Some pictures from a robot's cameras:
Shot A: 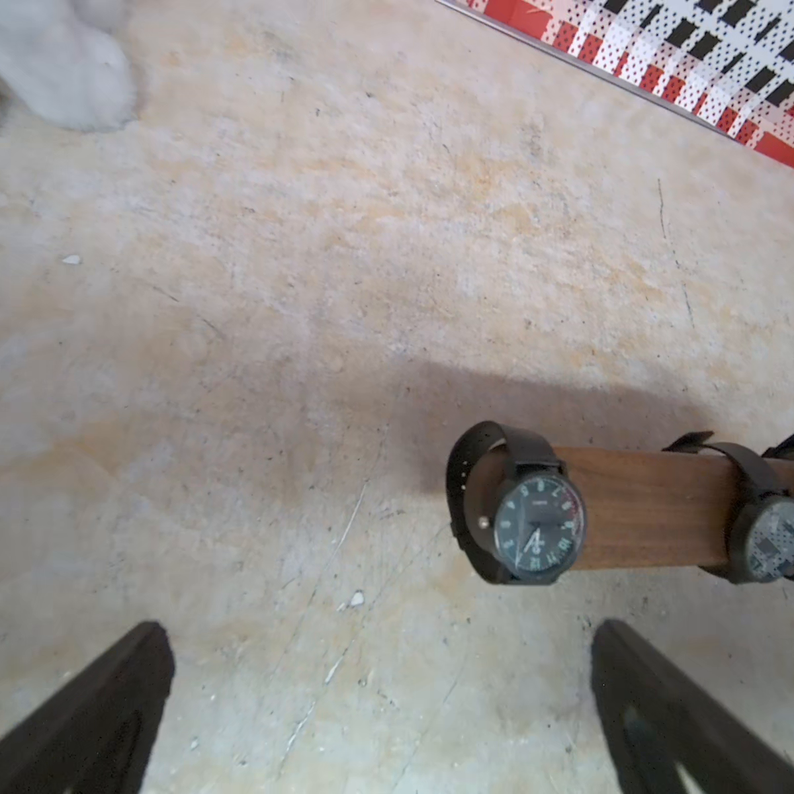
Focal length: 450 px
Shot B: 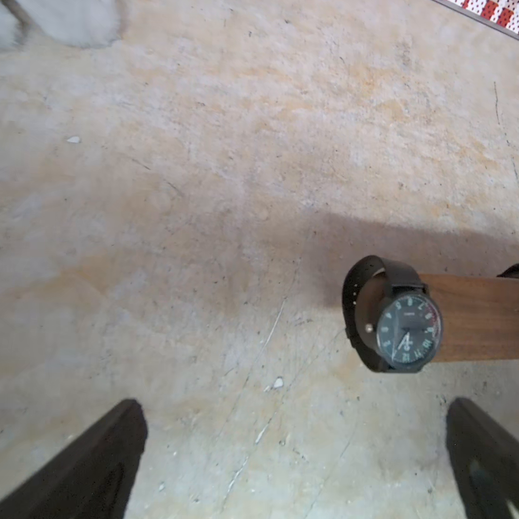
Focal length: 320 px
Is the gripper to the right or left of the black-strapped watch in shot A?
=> left
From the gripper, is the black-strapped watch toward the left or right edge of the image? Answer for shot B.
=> right
